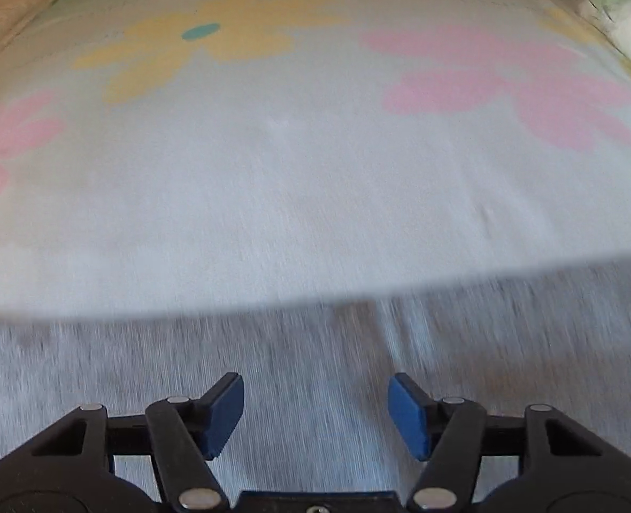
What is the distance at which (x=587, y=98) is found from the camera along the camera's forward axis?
0.30 meters

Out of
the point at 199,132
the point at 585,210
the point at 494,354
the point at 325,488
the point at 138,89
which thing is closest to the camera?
the point at 325,488

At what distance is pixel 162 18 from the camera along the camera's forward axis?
45.3 centimetres

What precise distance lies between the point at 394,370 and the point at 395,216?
0.09 meters

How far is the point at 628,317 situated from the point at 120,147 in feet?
1.26

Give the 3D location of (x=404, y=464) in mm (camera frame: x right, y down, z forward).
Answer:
(39, 91, 157)

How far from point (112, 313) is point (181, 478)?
16.5 centimetres

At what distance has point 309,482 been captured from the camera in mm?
156

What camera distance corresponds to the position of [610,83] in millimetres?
323

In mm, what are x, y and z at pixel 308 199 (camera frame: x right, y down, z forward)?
(-4, -34, 243)

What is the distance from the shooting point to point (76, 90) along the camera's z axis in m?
0.37

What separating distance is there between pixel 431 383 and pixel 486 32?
0.40 meters

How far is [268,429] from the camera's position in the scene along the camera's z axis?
0.558 feet

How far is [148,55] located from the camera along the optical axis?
391mm

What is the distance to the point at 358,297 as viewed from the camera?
0.668 feet

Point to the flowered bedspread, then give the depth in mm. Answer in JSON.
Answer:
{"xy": [294, 170], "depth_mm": 259}

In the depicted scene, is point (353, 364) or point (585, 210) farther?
point (585, 210)

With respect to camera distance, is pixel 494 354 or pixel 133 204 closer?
pixel 494 354
